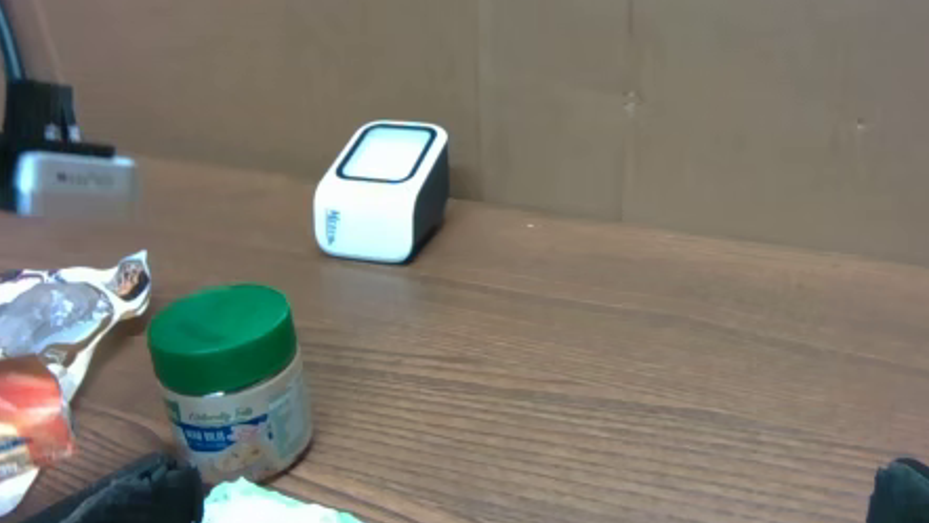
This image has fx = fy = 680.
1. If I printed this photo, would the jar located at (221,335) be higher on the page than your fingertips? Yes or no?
Yes
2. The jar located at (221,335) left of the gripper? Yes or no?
Yes
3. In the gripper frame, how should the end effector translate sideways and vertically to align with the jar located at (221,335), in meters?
Left by 0.155 meters, down by 0.102 meters
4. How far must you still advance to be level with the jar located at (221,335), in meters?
0.199 meters
